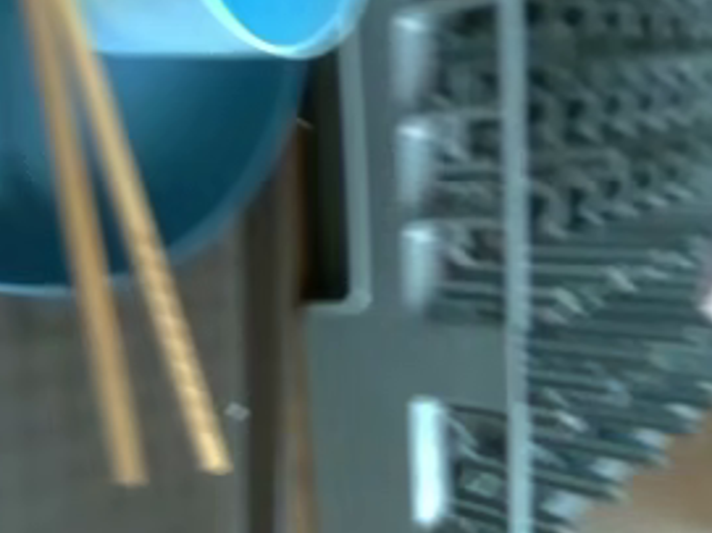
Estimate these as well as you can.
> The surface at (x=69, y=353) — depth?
Approximately 28.0 cm.
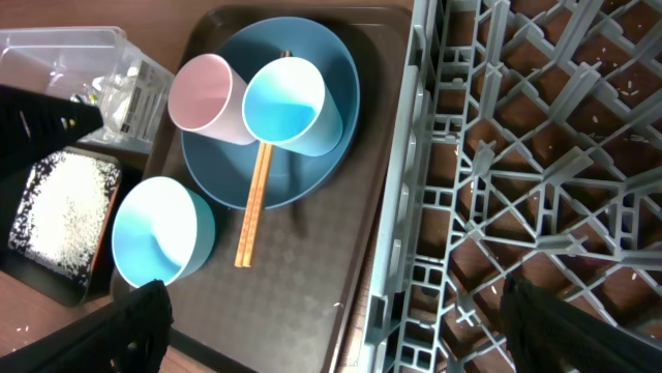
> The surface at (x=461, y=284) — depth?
Approximately 28.1 cm.
